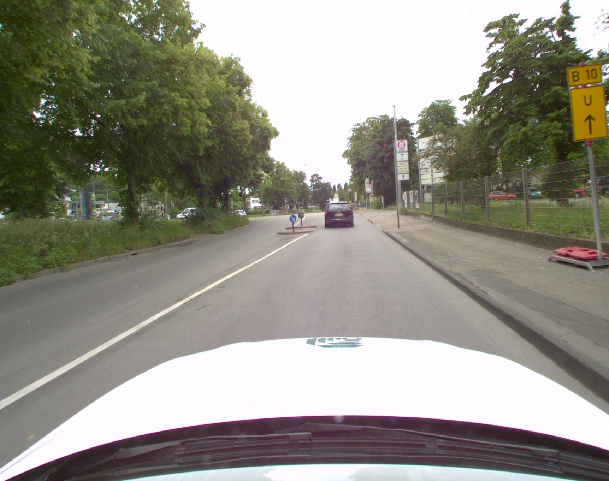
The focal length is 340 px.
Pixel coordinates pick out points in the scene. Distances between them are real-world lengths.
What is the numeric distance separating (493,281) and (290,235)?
12676mm

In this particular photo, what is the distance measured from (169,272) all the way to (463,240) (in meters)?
8.80

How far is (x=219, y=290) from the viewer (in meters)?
6.79

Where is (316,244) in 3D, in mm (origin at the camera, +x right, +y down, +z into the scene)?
(513, 142, 13469)

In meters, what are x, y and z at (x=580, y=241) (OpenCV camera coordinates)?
(5.62, 0.03, 6.58)

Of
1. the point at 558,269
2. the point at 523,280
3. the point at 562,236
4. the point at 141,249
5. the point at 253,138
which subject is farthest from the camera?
the point at 253,138

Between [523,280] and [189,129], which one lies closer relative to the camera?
[523,280]

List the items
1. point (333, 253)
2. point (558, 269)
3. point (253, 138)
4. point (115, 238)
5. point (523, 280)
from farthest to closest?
point (253, 138)
point (115, 238)
point (333, 253)
point (558, 269)
point (523, 280)

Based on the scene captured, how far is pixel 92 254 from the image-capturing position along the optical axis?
11851 millimetres

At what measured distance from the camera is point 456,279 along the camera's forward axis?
6242 mm

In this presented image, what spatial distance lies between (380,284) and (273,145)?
21216mm

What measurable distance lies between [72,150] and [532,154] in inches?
797

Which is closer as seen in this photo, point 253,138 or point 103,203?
point 253,138

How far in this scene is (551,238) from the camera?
7589 millimetres

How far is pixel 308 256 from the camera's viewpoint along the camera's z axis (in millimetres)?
10526

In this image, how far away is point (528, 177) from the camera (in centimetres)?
853

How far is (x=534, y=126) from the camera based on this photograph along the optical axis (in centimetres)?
1142

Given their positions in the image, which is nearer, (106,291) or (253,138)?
(106,291)

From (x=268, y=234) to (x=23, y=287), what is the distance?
1161 centimetres

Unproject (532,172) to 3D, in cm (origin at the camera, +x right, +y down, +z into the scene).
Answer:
(590, -172, 828)

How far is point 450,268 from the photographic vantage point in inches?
278

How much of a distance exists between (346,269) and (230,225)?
18.7m

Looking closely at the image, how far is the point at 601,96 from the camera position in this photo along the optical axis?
17.3ft
